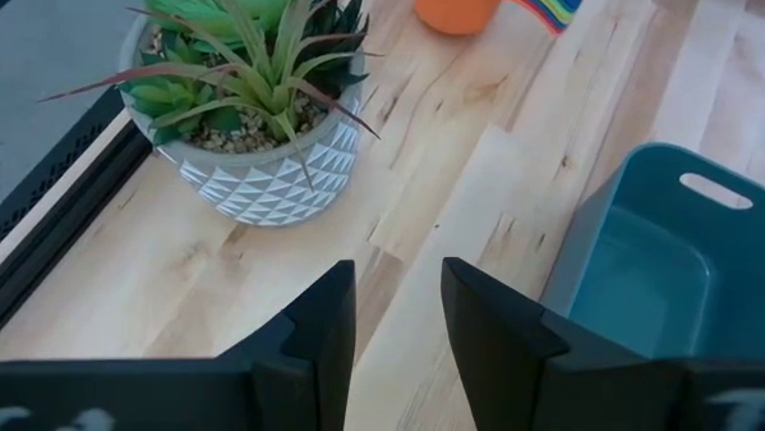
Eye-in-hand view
Query: is the orange cup left of the jaws
Result: no
Query: How far must the jaws travel forward to reach the level of the orange cup? Reply in plain English.
Result: Approx. 31.9 cm.
Query: Question for the scene: gripper goes 15 cm ahead in its facing direction — is the plant pot at pixel (x=252, y=183) still beyond it?
Result: no
